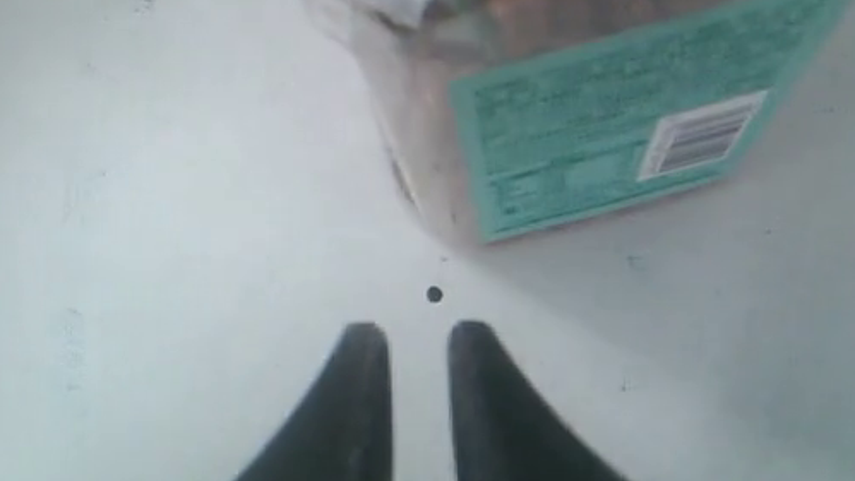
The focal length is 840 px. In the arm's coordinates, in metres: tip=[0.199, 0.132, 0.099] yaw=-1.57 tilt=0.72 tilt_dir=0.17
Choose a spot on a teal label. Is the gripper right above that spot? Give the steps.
Teal label: pixel (629, 118)
Where the gripper would land: (454, 431)
Error right in the picture ≈ 0.036 m
Error up in the picture ≈ 0.050 m
Picture right, in the arm's axes = (cos(yaw), sin(yaw)) = (cos(-1.57), sin(-1.57)) = (0.001, -1.000)
Picture up, in the arm's axes = (-sin(yaw), cos(yaw)) = (1.000, 0.001)
Move = error right × picture right + error up × picture up = 0.036 × (0.001, -1.000) + 0.050 × (1.000, 0.001) = (0.050, -0.036) m
Target = tip + move = (0.199, 0.132) + (0.050, -0.036) = (0.249, 0.096) m
Distance to move = √(0.050² + (-0.036)²) = 0.062 m
Lined up (within 0.02 m)? 0.062 ≥ 0.02, so no
